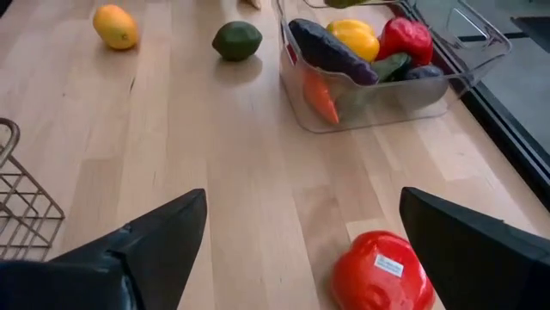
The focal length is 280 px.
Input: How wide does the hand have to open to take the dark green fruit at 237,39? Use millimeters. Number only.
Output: 64
